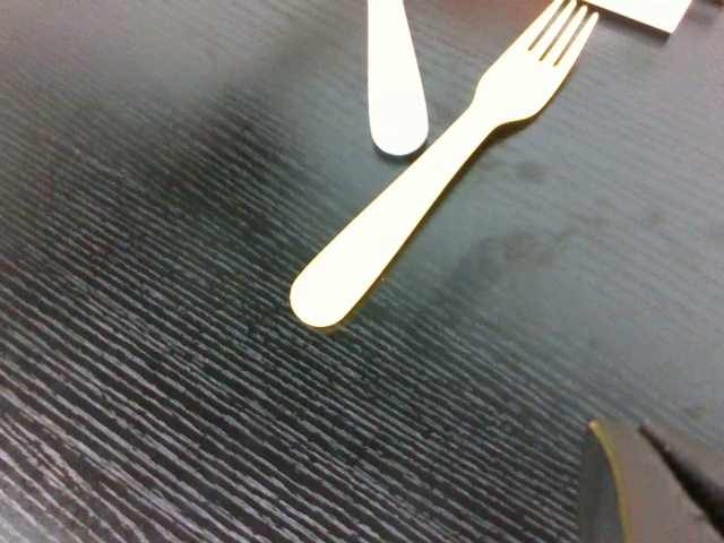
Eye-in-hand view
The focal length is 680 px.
Estimate depth: the spot at 526,161.
In camera coordinates, the spot at 526,161 has a depth of 27.7cm.
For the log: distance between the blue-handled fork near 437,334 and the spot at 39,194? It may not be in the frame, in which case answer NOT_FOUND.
NOT_FOUND
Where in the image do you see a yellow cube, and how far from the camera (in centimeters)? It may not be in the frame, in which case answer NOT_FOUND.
NOT_FOUND
